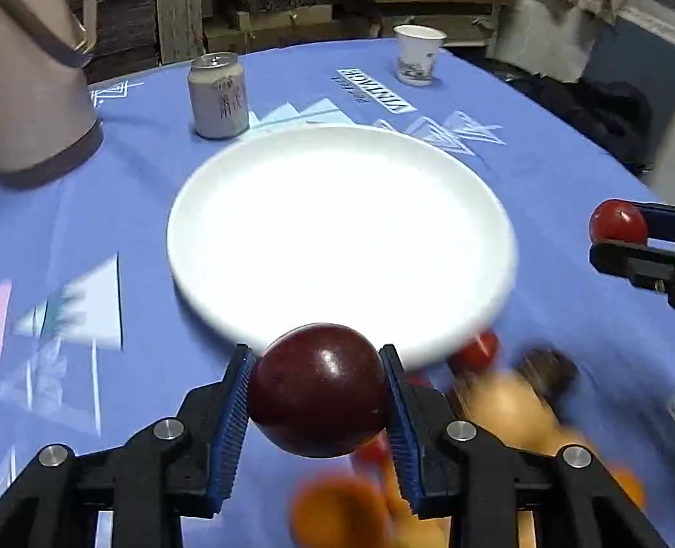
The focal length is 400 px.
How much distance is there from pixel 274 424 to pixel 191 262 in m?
0.183

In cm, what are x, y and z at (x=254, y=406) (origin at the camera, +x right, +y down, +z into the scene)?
(-2.2, 3.6, 10.0)

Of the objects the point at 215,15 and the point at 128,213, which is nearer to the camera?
the point at 128,213

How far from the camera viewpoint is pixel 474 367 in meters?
0.221

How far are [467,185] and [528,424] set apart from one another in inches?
8.59

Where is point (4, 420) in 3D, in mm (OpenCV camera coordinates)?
(-221, 103, 183)

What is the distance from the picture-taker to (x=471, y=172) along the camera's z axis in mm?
326

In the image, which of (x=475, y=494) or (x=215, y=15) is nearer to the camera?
(x=475, y=494)

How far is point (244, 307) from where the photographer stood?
25.1 centimetres

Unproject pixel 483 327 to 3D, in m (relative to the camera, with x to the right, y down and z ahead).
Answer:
(0.086, 0.032, 0.222)

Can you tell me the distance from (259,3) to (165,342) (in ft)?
4.378

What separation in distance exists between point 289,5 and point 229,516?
58.28 inches

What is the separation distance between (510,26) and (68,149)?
1.862 meters

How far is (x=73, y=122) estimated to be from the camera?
359 millimetres

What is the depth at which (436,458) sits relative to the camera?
0.232 ft

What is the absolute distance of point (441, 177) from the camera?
1.122 feet

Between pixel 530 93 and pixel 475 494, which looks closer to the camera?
pixel 475 494

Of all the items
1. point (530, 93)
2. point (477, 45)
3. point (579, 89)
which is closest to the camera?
point (579, 89)

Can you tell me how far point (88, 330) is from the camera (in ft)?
0.791

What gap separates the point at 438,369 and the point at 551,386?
0.240 feet

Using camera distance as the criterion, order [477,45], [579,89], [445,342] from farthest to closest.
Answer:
1. [477,45]
2. [579,89]
3. [445,342]

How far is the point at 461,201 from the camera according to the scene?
0.327 meters

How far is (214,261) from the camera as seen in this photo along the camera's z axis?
274mm
